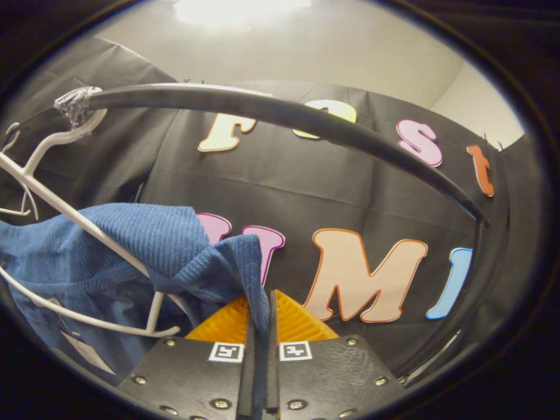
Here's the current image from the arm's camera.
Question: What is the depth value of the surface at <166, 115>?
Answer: About 0.703 meters.

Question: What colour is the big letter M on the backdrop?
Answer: Peach with an orange edge

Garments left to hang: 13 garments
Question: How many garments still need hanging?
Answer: 13 garments

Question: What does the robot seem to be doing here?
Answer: It seems to be handling a blue garment near a white hanger.

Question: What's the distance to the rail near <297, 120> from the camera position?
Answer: About 0.084 meters.

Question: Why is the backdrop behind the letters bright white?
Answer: It isn't white; it's black.

